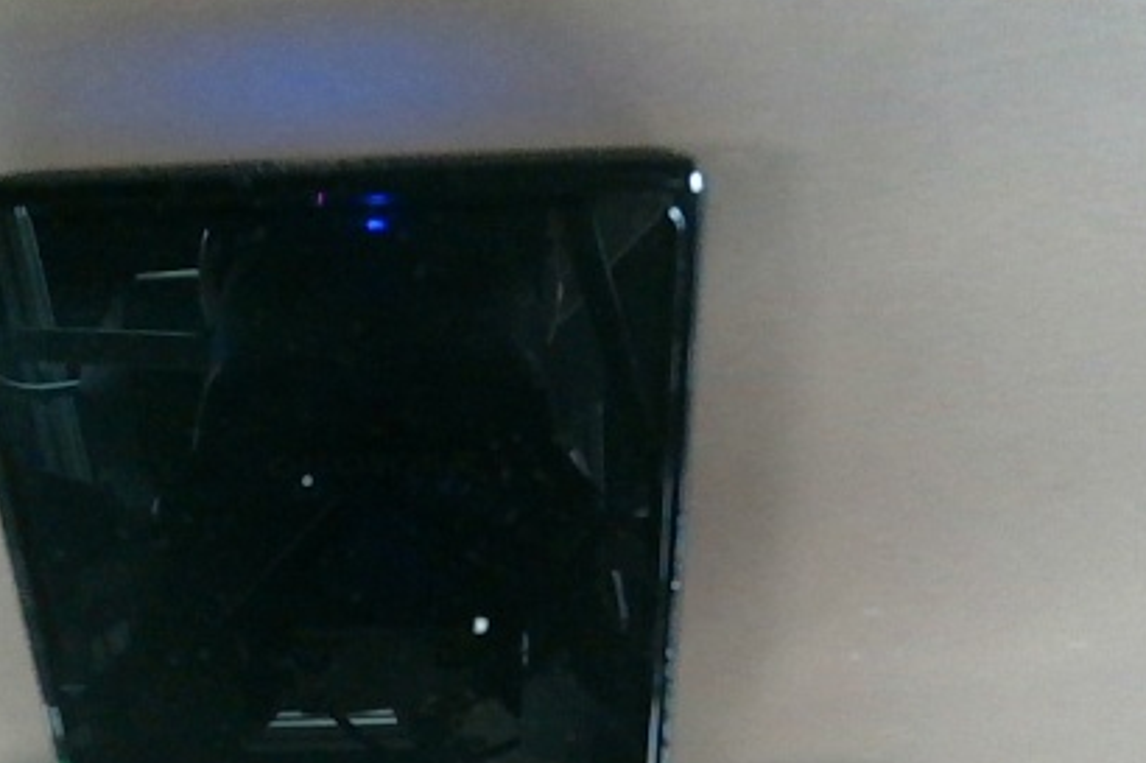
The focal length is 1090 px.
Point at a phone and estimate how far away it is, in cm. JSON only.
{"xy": [334, 426], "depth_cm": 10.4}
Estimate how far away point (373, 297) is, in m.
0.099
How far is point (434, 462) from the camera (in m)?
0.106
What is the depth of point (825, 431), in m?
0.122
